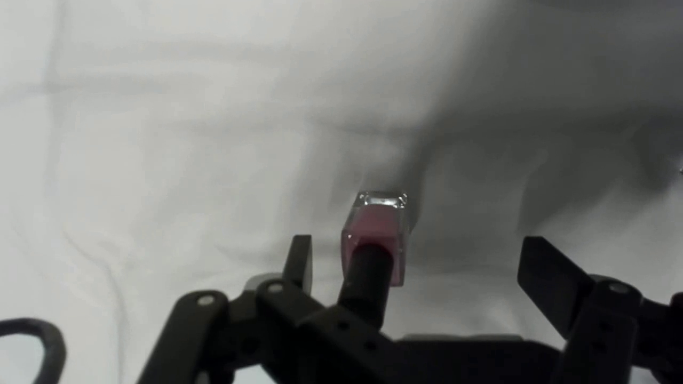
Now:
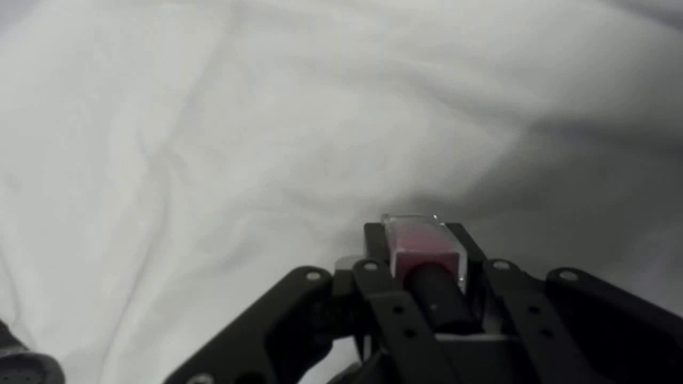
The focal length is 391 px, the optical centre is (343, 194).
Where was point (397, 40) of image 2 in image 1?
[279, 78]
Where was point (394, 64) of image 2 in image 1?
[284, 103]
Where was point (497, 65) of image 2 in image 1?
[387, 81]
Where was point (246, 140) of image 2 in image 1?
[169, 211]
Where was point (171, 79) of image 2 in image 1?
[70, 170]
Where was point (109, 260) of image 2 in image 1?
[86, 352]
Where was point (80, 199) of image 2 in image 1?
[35, 303]
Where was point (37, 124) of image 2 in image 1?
out of view
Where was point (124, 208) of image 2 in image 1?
[80, 302]
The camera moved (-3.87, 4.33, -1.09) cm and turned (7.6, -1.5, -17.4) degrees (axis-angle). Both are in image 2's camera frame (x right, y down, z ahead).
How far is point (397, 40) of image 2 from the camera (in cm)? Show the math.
In image 1: (279, 78)
Lens distortion: small
Without the rotation = (279, 78) rotated by (-7.6, 1.5, 17.4) degrees = (320, 120)
Disparity in y = 120 − 40 = 80 px
Pixels from centre = 120 − 194 = -74 px
Depth = (focal length × move down − pixels from centre × move ahead) / disparity = (391 × 4.33 − (-74) × (-1.09)) / 80 = (1693.03 − 80.66) / 80 = 1612.37 / 80 = 20.2 cm
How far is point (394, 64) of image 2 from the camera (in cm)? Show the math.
In image 1: (284, 103)
Lens distortion: small
Without the rotation = (284, 103) rotated by (-7.6, 1.5, 17.4) degrees = (317, 144)
Disparity in y = 144 − 64 = 80 px
Pixels from centre = 144 − 194 = -50 px
Depth = (focal length × move down − pixels from centre × move ahead) / disparity = (391 × 4.33 − (-50) × (-1.09)) / 80 = (1693.03 − 54.5) / 80 = 1638.53 / 80 = 20.5 cm
